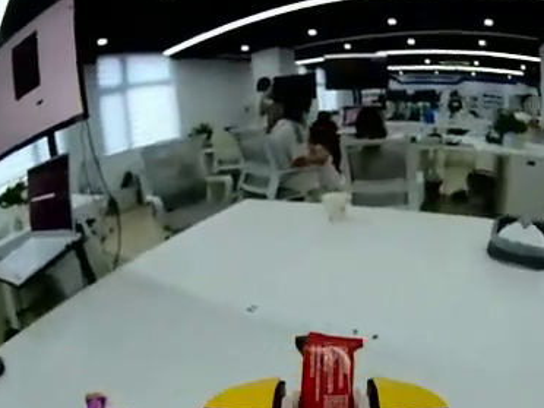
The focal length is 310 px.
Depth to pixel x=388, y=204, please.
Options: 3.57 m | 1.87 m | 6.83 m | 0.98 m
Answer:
1.87 m
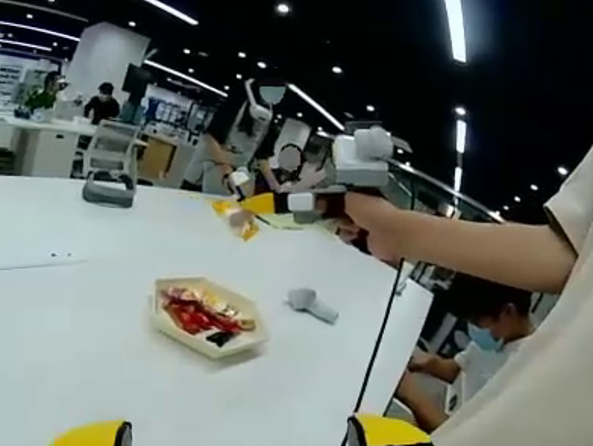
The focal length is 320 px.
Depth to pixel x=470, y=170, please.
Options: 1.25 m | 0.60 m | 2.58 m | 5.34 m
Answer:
5.34 m
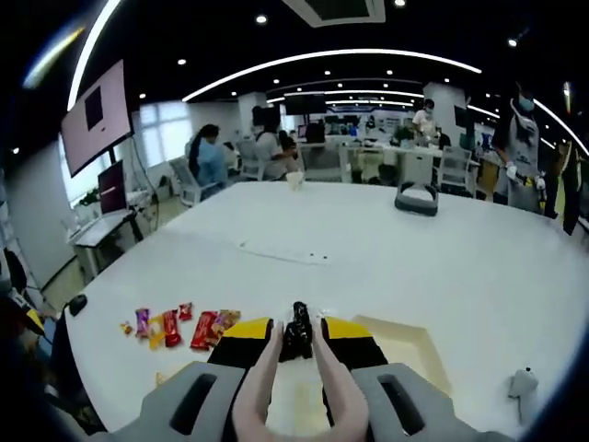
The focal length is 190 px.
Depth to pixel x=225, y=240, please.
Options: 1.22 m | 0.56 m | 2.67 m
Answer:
0.56 m
